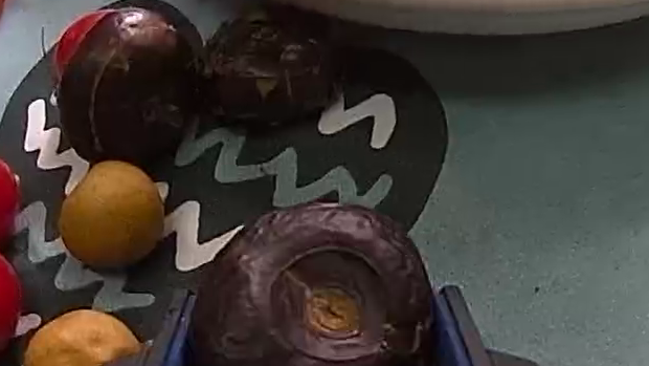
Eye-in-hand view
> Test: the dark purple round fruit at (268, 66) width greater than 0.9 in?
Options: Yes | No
Yes
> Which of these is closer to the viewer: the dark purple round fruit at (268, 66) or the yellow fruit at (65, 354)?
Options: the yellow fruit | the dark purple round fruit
the yellow fruit
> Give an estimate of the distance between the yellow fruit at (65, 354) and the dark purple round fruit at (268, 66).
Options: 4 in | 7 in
4 in
